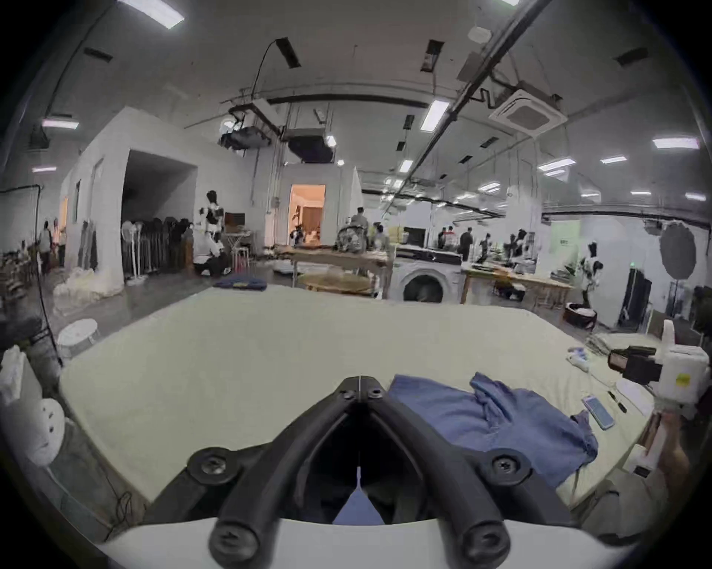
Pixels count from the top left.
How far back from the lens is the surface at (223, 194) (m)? It's roughly 4.473 m from the lens.
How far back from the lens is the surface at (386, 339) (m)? It's roughly 0.722 m from the lens.
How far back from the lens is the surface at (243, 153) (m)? It's roughly 5.082 m from the lens.
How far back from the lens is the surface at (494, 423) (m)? It's roughly 0.333 m from the lens.
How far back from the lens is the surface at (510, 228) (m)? It's roughly 5.596 m from the lens.
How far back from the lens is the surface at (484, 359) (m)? It's roughly 0.607 m from the lens.
